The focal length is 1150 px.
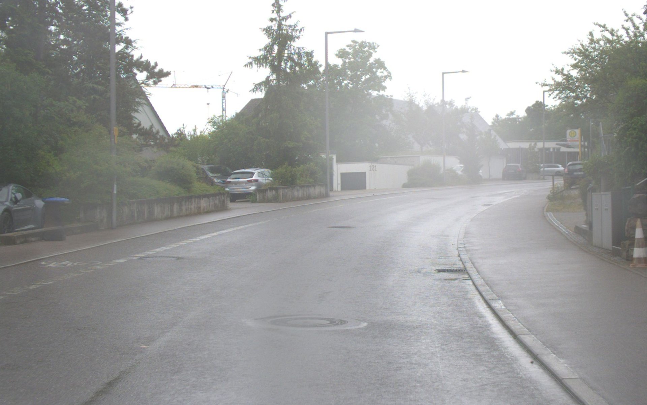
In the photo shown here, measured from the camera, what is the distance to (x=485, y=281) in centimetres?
1727

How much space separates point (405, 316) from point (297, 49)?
4668cm

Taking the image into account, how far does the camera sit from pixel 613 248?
21.8m

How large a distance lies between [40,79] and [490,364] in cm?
2177

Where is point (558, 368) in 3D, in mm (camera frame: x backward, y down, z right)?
(-9549, 1391, 1960)

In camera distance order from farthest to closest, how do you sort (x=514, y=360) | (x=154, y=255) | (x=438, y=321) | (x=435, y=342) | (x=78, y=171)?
(x=78, y=171), (x=154, y=255), (x=438, y=321), (x=435, y=342), (x=514, y=360)

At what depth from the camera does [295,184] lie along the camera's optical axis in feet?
169

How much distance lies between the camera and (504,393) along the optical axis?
29.0 feet

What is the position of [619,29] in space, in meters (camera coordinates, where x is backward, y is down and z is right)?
(-23.19, -3.36, 6.00)

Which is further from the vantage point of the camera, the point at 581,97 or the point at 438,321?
the point at 581,97

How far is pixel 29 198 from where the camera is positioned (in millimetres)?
25665

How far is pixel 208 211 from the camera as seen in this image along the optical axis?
38.8 m

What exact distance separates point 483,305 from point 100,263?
27.3ft

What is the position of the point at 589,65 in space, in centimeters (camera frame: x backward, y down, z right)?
(-2359, -270, 547)

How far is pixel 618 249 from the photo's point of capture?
68.5 feet

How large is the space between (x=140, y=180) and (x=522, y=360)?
25.4 m

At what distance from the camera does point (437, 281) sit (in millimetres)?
18030

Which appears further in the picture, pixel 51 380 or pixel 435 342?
pixel 435 342

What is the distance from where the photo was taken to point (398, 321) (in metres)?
12.9

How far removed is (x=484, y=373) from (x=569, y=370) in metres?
0.69

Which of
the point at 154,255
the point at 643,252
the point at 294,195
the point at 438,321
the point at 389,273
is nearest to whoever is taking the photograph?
the point at 438,321

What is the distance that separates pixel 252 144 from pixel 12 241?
3597 cm
